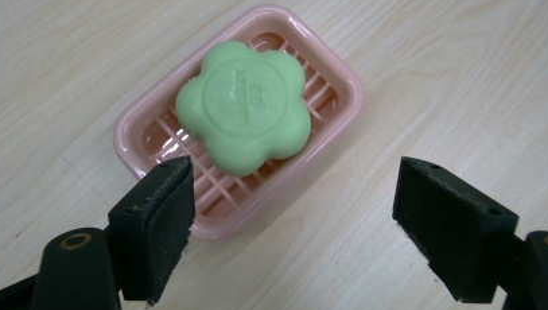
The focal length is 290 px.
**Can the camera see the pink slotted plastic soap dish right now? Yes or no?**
Yes

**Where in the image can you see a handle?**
No handle in view

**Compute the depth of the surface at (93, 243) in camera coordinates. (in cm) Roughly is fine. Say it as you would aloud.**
Six centimetres

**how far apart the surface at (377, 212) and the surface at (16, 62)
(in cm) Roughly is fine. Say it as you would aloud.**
Twenty-five centimetres

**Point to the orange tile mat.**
Orange tile mat not found

